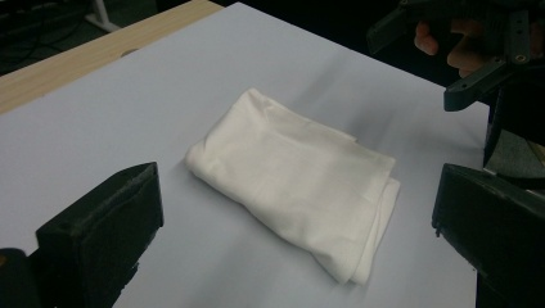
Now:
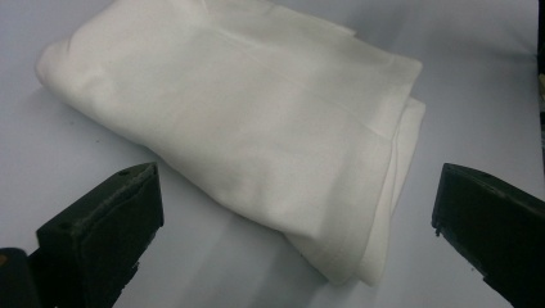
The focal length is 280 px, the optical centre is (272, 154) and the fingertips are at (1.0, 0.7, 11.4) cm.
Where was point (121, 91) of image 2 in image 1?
[230, 172]
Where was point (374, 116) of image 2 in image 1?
[366, 189]
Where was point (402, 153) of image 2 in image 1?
[384, 213]
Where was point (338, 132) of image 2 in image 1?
[345, 199]
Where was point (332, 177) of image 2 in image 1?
[341, 224]
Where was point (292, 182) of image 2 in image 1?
[319, 226]
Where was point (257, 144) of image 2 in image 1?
[300, 204]
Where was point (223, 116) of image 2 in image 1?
[282, 188]
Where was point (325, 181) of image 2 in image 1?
[337, 226]
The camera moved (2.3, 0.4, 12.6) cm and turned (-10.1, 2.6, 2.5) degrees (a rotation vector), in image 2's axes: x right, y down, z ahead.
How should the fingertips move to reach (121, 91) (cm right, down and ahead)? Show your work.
Match in image 1: (230, 172)
Lens distortion: small
With the camera's turn undone = (230, 172) rotated by (10.1, -2.6, -2.5) degrees = (216, 125)
Shift in x = 216 − 121 = 95 px
Pixels from centre = 216 − 272 = -56 px
Depth = (focal length × move right − pixels from centre × move ahead) ÷ shift = (280 × 2.3 − (-56) × 12.6) ÷ 95 = (644 − (-705.6)) ÷ 95 = 1349.6 ÷ 95 = 14.2 cm
Right of the camera = (x − centre x) × depth ÷ focal length = (121 − 272) × 14.2 ÷ 280 = -7.7 cm
Down from the camera = (y − centre y) × depth ÷ focal length = (91 − 154) × 14.2 ÷ 280 = -3.2 cm
Offset = (right, down, depth) − fingertips = (-7.7, -3.2, 14.2) − (1.0, 0.7, 11.4) = (-8.7, -3.9, 2.8) cm
Is that point where the fingertips would close? no
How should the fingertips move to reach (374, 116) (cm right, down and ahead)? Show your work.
Match in image 1: (366, 189)
Lens distortion: small
With the camera's turn undone = (366, 189) rotated by (10.1, -2.6, -2.5) degrees = (352, 136)
Shift in x = 352 − 374 = -22 px
Pixels from centre = 352 − 272 = 80 px
Depth = (focal length × move right − pixels from centre × move ahead) ÷ shift = (280 × 2.3 − 80 × 12.6) ÷ (-22) = (644 − 1008) ÷ (-22) = -364 ÷ (-22) = 16.5 cm
Right of the camera = (x − centre x) × depth ÷ focal length = (374 − 272) × 16.5 ÷ 280 = 6.0 cm
Down from the camera = (y − centre y) × depth ÷ focal length = (116 − 154) × 16.5 ÷ 280 = -2.2 cm
Offset = (right, down, depth) − fingertips = (6.0, -2.2, 16.5) − (1.0, 0.7, 11.4) = (5.0, -2.9, 5.1) cm
Is that point where the fingertips would close? no
